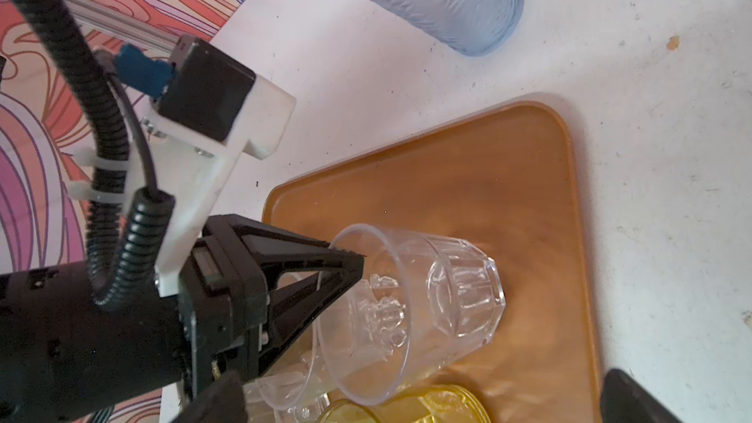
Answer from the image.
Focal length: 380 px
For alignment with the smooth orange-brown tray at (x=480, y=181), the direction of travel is right.
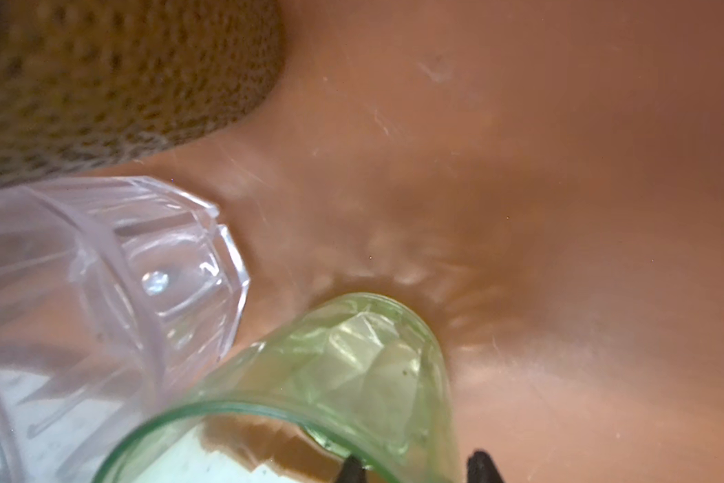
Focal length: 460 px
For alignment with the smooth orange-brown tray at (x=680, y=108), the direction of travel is right.
